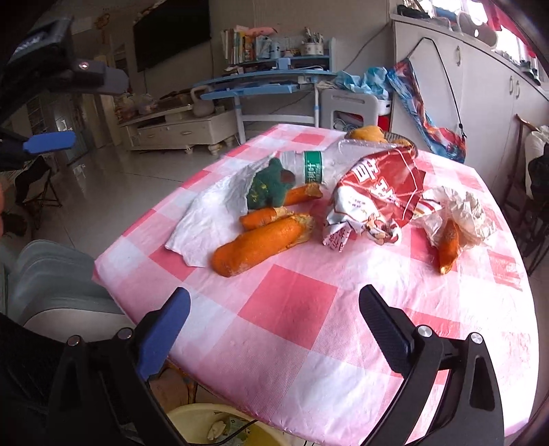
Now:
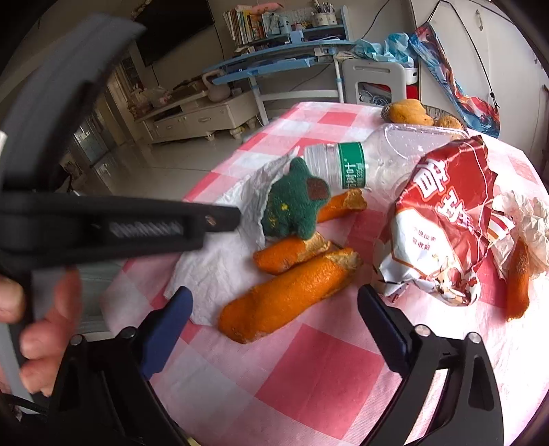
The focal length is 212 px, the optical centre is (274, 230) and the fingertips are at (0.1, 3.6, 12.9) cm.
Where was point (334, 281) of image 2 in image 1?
[296, 233]
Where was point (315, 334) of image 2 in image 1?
[283, 270]
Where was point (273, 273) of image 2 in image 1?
[254, 228]
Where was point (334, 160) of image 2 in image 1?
[300, 161]
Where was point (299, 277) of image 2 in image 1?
[273, 226]
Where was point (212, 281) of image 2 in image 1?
[206, 235]
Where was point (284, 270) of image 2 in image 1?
[262, 226]
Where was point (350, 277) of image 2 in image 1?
[308, 233]
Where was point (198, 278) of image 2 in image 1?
[195, 234]
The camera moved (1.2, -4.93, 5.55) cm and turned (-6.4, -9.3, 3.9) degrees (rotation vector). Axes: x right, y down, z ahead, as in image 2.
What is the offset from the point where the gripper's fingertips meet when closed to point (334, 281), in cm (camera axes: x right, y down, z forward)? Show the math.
Match in image 1: (296, 233)
Lens distortion: small
Without the rotation = (296, 233) rotated by (6.4, 9.3, -3.9) degrees = (331, 206)
Parallax in y = 206 − 281 = -75 px
Pixels from centre = 206 − 230 = -24 px
Depth = (focal length × move down − pixels from centre × move ahead) ÷ parallax = (212 × (-4.93) − (-24) × 5.55) ÷ (-75) = (-1045.16 − (-133.2)) ÷ (-75) = -911.96 ÷ (-75) = 12.2 cm
Right of the camera ≈ 3.6 cm
Down from the camera ≈ 3.1 cm
Offset = (right, down, depth) − fingertips = (3.6, 3.1, 12.2) − (0.1, 3.6, 12.9) = (3.5, -0.5, -0.7) cm
Between the fingers? maybe
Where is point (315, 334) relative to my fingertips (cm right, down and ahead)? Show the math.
Match in image 1: (283, 270)
Lens distortion: too large to triangulate
Depth by eye ≈ 11.2 cm
Right of the camera ≈ 2.4 cm
Down from the camera ≈ 6.1 cm
Offset = (right, down, depth) − fingertips = (2.4, 6.1, 11.2) − (0.1, 3.6, 12.9) = (2.3, 2.5, -1.7) cm
Between the fingers? no
